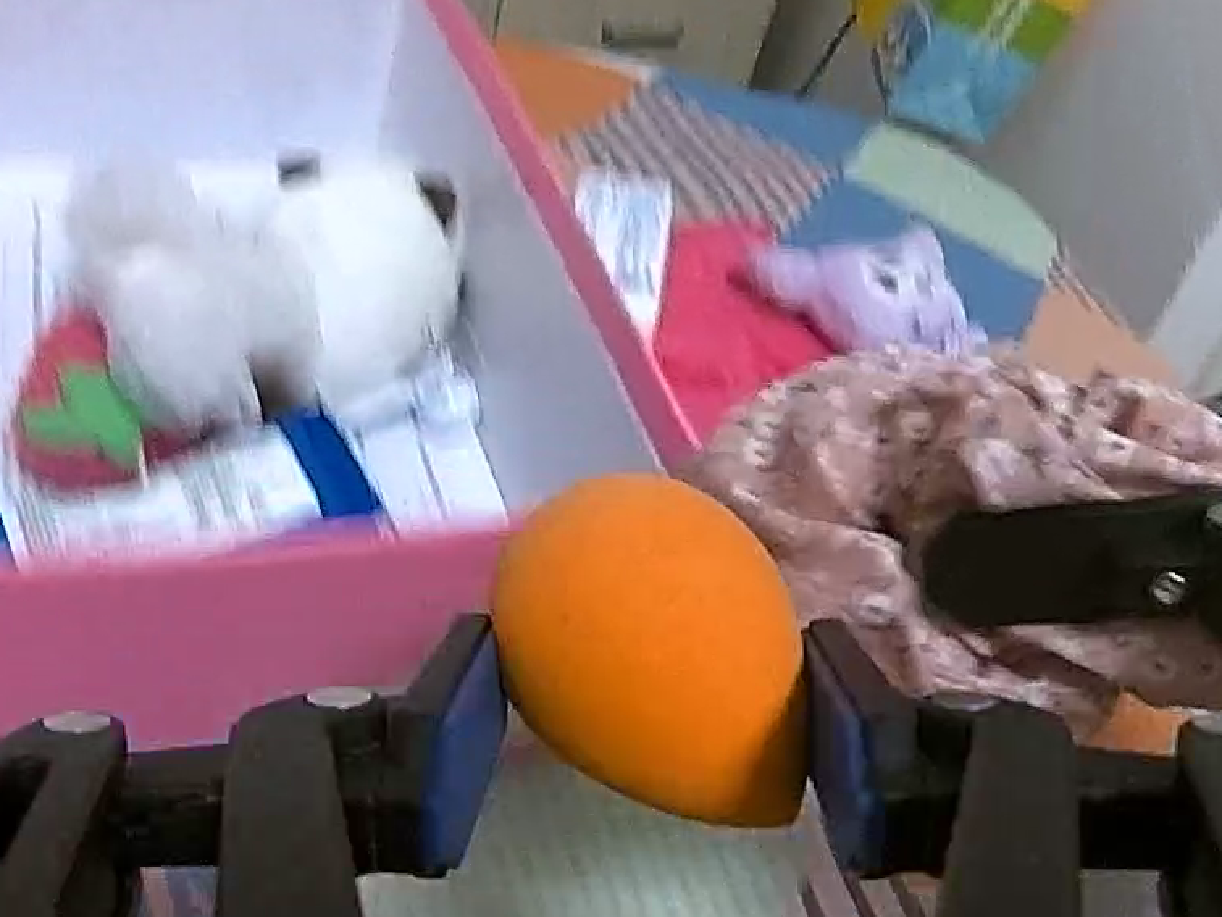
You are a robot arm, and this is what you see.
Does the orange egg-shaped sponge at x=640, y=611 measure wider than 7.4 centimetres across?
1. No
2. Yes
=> 1
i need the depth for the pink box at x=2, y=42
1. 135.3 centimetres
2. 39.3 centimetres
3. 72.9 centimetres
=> 2
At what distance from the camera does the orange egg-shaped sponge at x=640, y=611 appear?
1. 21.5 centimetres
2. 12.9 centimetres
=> 2
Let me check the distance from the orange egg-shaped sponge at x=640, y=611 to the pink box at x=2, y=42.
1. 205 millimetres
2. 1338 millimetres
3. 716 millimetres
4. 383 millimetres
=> 4
